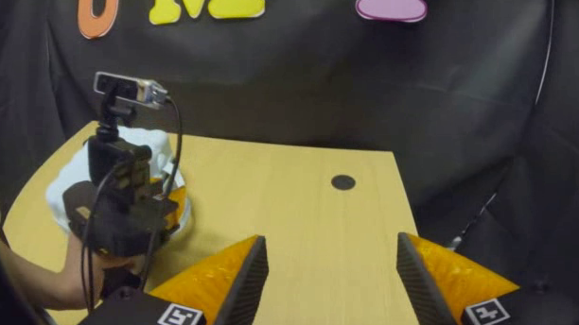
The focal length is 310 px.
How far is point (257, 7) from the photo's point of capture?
0.659 meters

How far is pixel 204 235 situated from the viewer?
57.3cm

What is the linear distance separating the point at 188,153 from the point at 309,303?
564 mm

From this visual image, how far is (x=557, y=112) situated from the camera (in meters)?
0.599

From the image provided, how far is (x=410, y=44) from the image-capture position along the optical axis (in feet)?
2.127

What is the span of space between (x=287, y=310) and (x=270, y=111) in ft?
1.866

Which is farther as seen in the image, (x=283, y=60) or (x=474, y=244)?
(x=474, y=244)

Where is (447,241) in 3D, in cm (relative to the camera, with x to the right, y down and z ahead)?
(58.5, 34.8, 102.8)

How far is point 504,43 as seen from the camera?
1.967 ft

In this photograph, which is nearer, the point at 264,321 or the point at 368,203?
the point at 264,321

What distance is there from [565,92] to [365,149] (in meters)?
0.605

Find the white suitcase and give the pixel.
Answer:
(152,144)

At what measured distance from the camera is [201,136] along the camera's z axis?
35.69 inches

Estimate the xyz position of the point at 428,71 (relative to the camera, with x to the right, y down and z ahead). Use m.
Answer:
(0.338, -0.253, 0.678)

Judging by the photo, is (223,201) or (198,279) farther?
(223,201)

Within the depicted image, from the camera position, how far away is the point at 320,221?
61.3cm

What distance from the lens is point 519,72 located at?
63.7 centimetres

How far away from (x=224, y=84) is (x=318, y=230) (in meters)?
0.490
